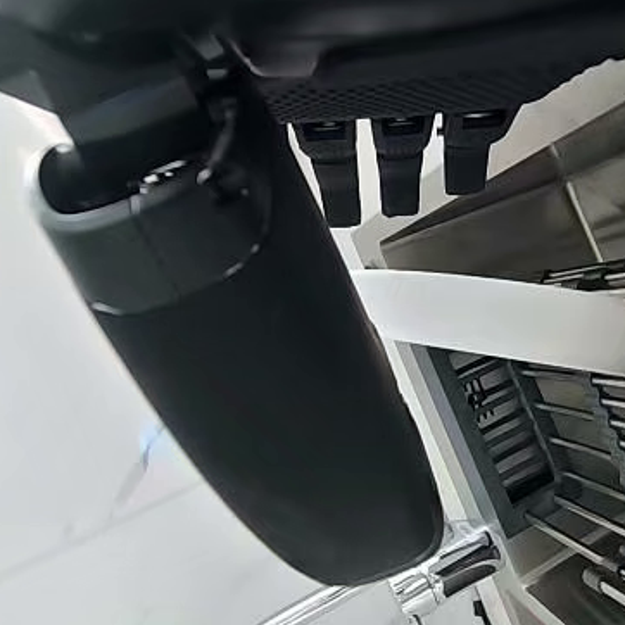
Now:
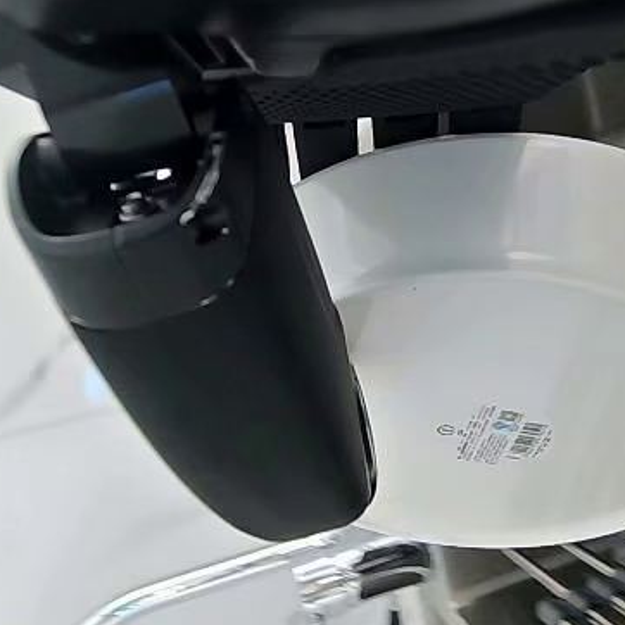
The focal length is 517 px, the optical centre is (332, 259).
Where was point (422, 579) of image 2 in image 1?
[494, 569]
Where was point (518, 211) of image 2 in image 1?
[505, 330]
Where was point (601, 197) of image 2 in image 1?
[552, 312]
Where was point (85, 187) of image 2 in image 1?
on the gripper
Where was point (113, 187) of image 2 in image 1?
on the gripper
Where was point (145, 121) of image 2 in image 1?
on the gripper
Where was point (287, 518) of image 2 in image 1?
on the gripper
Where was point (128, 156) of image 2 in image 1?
on the gripper
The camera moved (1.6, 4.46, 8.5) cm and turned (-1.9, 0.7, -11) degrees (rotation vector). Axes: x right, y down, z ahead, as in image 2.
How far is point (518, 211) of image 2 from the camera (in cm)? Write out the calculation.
In image 1: (505, 330)
Lens distortion: small
With the camera's turn undone = (505, 330) rotated by (1.9, -0.7, 11) degrees = (482, 343)
Parallax in y = 343 - 211 = 132 px
Pixels from centre = 343 - 259 = 84 px
Depth = (focal length * move down - pixels from centre * move ahead) / parallax = (517 * 4.46 - 84 * 8.5) / 132 = (2305.82 - 714) / 132 = 1591.82 / 132 = 12.1 cm
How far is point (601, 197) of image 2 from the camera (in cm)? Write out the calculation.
In image 1: (552, 312)
Lens distortion: small
With the camera's turn undone = (552, 312) rotated by (1.9, -0.7, 11) degrees = (531, 335)
Parallax in y = 335 - 197 = 138 px
Pixels from centre = 335 - 259 = 76 px
Depth = (focal length * move down - pixels from centre * move ahead) / parallax = (517 * 4.46 - 76 * 8.5) / 138 = (2305.82 - 646) / 138 = 1659.82 / 138 = 12.0 cm
